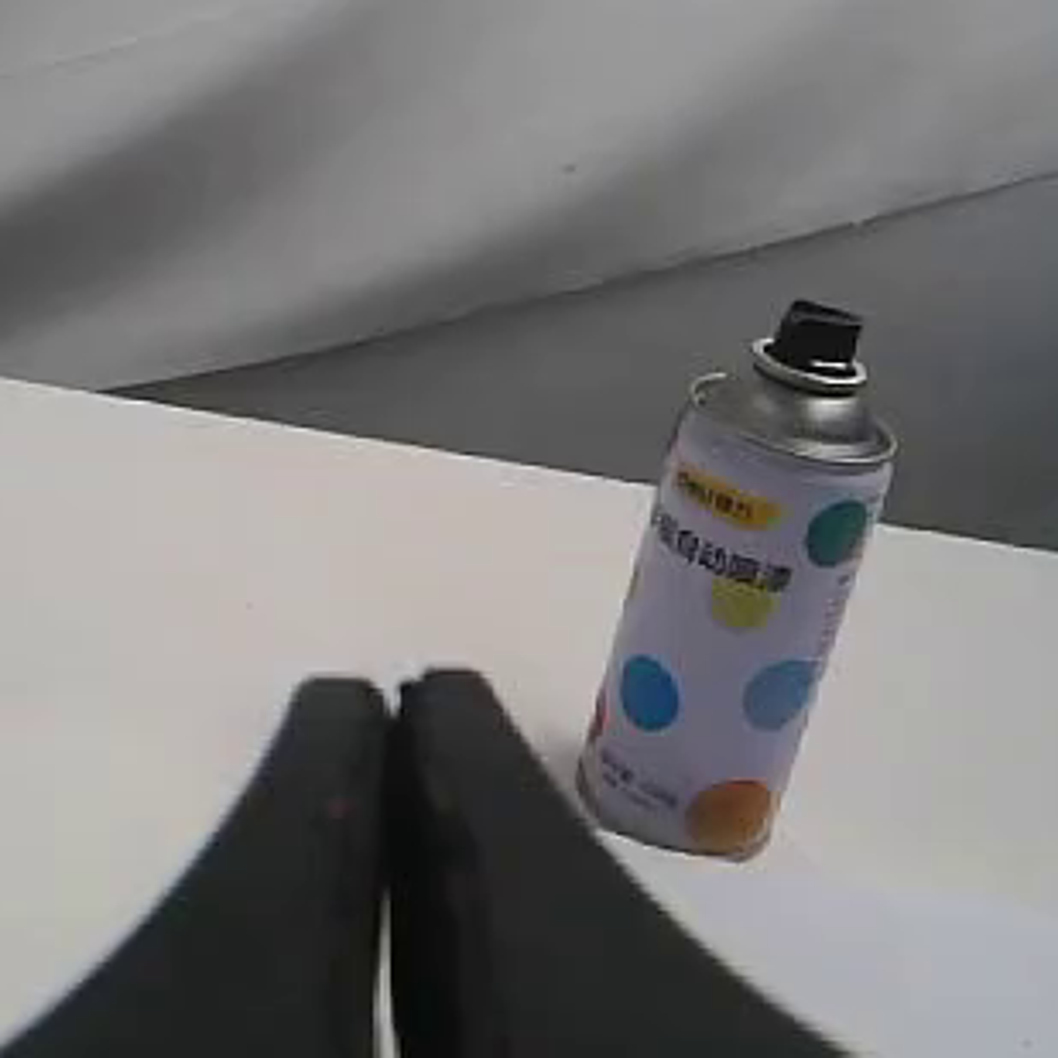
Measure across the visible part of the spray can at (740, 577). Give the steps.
Real size ≈ 5.8 cm
Edge pixels: (642, 543), (842, 613)
Size in pixels = sqrt((842 - 642)^2 + (613 - 543)^2) = 212 px
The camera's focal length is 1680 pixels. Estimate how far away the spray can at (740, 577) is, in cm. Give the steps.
Depth = focal length * real size / size in pixels = 1680 * 5.8 / 212 = 46.0 cm
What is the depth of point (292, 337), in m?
0.97
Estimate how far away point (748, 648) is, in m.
0.47
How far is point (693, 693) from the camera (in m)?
0.47
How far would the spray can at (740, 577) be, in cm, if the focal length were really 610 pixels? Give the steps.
Depth = focal length * real size / size in pixels = 610 * 5.8 / 212 = 16.7 cm
